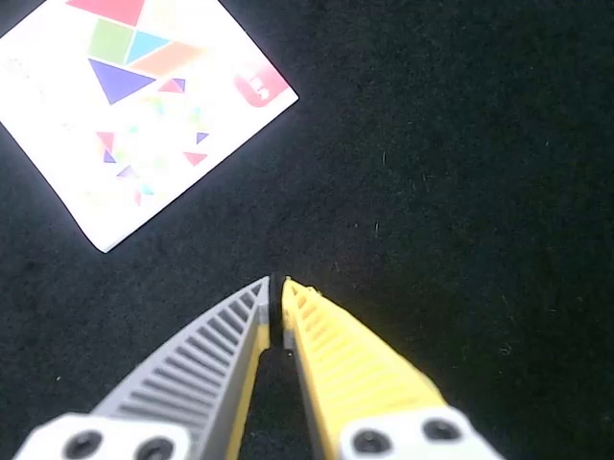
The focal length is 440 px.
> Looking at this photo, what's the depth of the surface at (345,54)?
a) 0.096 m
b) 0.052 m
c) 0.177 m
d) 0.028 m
c
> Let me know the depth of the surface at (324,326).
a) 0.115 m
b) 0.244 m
a
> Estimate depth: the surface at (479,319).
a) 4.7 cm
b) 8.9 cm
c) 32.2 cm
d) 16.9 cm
d
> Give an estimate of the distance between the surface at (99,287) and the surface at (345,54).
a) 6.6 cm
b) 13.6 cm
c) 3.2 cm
b
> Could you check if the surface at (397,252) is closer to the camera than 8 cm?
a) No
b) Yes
a
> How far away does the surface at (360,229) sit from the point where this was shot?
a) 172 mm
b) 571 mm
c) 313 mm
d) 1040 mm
a
